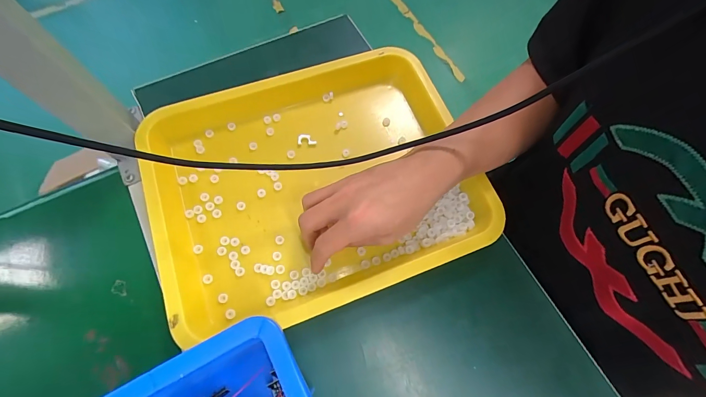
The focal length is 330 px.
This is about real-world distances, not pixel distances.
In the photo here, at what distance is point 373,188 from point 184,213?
0.206 metres

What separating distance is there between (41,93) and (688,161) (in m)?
0.458

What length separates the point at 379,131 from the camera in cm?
38.8

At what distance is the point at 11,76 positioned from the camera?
245mm

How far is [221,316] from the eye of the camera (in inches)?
12.12

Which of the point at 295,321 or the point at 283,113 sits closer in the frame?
the point at 295,321

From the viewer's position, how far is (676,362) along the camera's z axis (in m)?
0.239

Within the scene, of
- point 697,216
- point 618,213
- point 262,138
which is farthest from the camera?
point 262,138

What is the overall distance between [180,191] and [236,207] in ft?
0.216

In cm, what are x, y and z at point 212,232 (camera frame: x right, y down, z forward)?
(-14.4, 3.5, 33.6)

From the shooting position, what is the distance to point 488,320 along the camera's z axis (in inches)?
12.58

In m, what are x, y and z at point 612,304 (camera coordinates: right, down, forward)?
(0.217, 0.088, 0.273)

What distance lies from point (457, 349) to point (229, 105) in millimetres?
345

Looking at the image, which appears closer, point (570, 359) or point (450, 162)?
point (450, 162)

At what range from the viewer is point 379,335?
0.309 metres

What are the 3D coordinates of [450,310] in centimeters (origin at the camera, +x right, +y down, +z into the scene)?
(9.5, 10.9, 31.7)

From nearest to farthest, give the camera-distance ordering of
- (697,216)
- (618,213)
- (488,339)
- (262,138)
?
(697,216) < (618,213) < (488,339) < (262,138)

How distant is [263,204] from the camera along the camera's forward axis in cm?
35.2

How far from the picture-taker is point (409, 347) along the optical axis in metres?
0.309

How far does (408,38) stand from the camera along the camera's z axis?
1.682 meters

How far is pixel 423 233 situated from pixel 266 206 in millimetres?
170

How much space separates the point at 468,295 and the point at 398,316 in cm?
7.3
